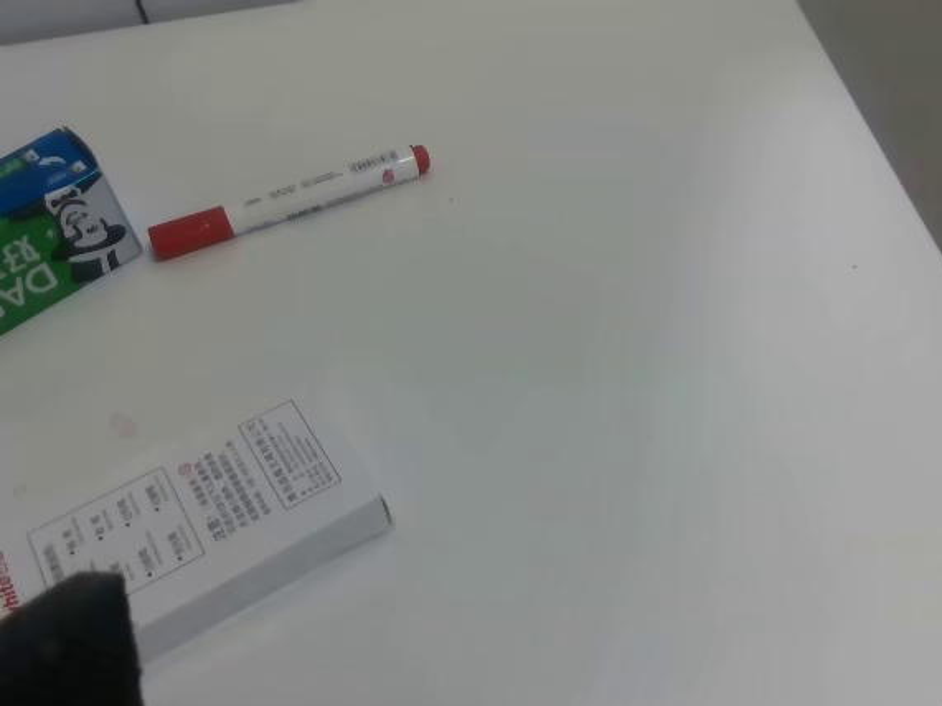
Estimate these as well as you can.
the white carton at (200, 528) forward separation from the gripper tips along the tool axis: 24.6 centimeters
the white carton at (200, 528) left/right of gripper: left
